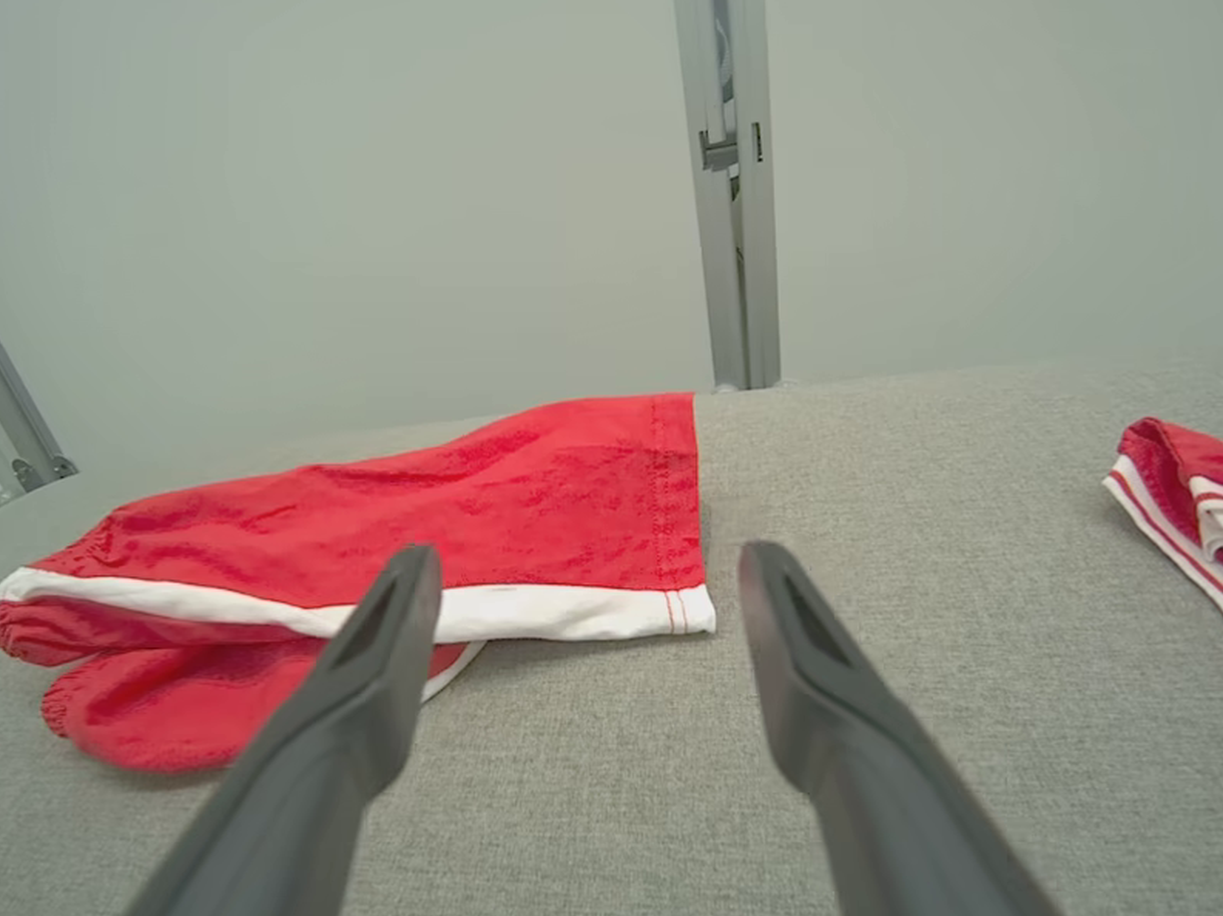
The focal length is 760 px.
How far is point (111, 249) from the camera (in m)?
0.939
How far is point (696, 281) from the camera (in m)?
0.806
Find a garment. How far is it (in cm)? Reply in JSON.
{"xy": [196, 599], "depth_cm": 30.0}
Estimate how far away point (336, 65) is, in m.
0.774
